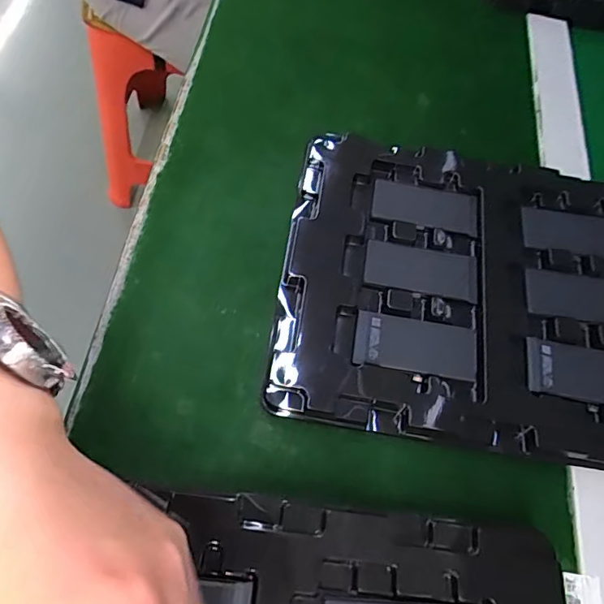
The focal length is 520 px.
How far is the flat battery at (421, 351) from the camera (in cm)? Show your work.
Endpoints: (354, 337), (477, 357)
Physical span ~ 7.8 cm
Apparent span = sqrt((477 - 354)**2 + (357 - 337)**2) = 125 px
Depth = focal length * physical span / apparent span = 520 * 7.8 / 125 = 32.4 cm
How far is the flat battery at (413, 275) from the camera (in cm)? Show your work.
Endpoints: (364, 261), (476, 281)
Physical span ~ 7.7 cm
Apparent span = sqrt((476 - 364)**2 + (281 - 261)**2) = 114 px
Depth = focal length * physical span / apparent span = 520 * 7.7 / 114 = 35.1 cm
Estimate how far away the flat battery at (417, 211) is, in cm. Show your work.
Endpoints: (372, 197), (477, 217)
Physical span ~ 7.8 cm
Apparent span = sqrt((477 - 372)**2 + (217 - 197)**2) = 107 px
Depth = focal length * physical span / apparent span = 520 * 7.8 / 107 = 37.9 cm
